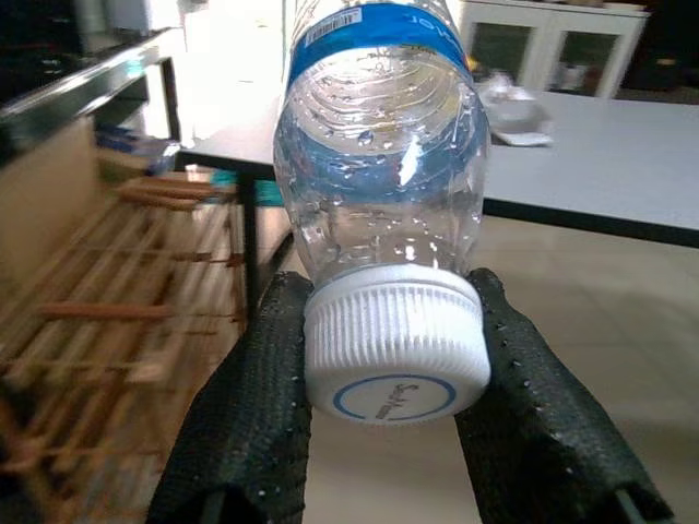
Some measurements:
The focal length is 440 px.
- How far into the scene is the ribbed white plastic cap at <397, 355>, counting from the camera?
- It's 6.1 cm away.
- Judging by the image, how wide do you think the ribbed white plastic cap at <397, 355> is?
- roughly 2.7 cm
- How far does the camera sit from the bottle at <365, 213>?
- I'd estimate 8.6 cm.
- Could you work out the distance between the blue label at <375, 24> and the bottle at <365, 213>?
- About 4.9 cm, straight-line.
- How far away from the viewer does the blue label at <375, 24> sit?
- Roughly 10.2 cm from the viewpoint.
